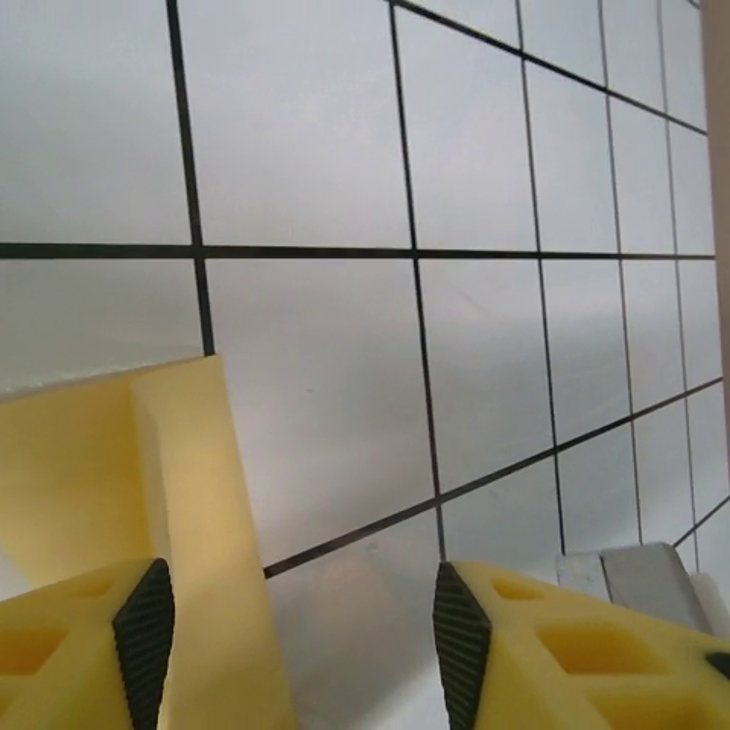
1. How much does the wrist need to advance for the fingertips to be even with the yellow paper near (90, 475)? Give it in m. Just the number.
0.056
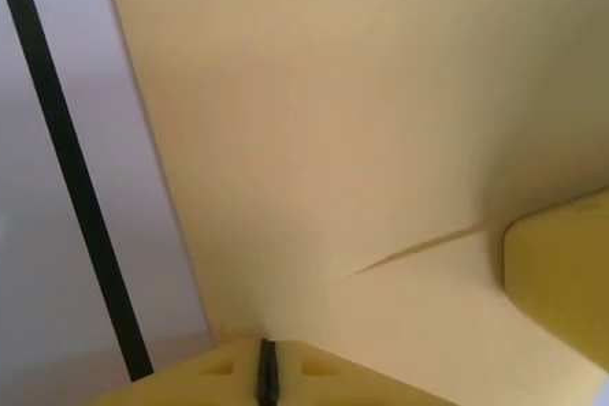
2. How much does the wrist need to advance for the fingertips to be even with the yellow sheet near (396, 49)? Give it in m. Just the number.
0.037
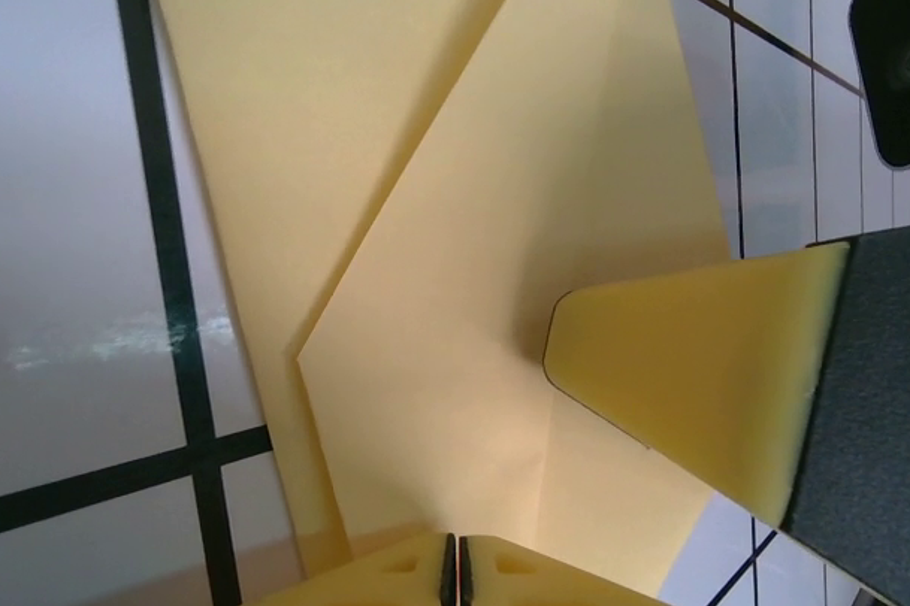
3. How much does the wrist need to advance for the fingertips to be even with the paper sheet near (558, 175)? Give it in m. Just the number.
0.056
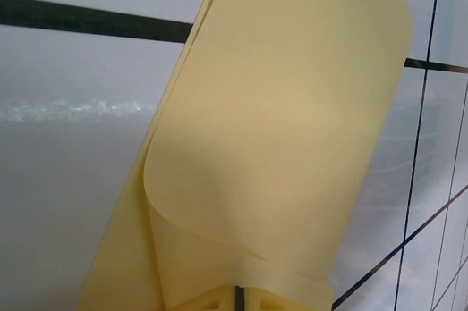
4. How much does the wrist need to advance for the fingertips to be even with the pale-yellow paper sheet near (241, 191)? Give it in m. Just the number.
0.010
